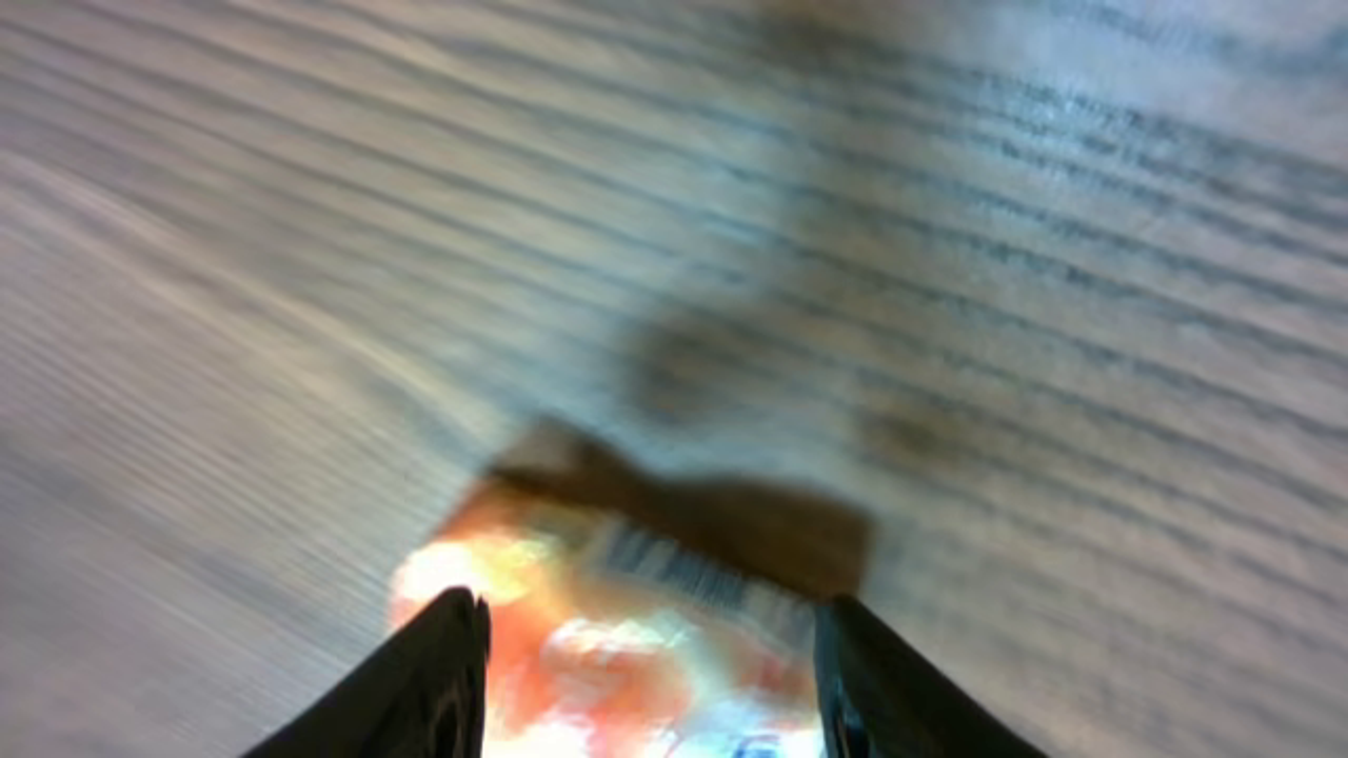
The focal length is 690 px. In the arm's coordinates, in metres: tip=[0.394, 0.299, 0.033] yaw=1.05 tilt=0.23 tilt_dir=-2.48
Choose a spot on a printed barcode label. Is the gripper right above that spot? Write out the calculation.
Printed barcode label: at (635, 556)
Where the gripper would land: (705, 507)
Error right in the image ~ -0.012 m
Error up in the image ~ -0.008 m
Image right, in the arm's axes = (cos(yaw), sin(yaw)) = (cos(1.05), sin(1.05)) = (0.498, 0.867)
Image up, in the arm's axes = (-sin(yaw), cos(yaw)) = (-0.867, 0.498)
Move = error right * image right + error up * image up = -0.012 * (0.498, 0.867) + (-0.008) * (-0.867, 0.498) = (0.001, -0.014) m
Target = tip + move = (0.394, 0.299) + (0.001, -0.014) = (0.395, 0.285) m
Distance to move = sqrt(0.001**2 + (-0.014)**2) = 0.014 m
Lined up (within 0.02 m)? 0.014 < 0.02, so yes
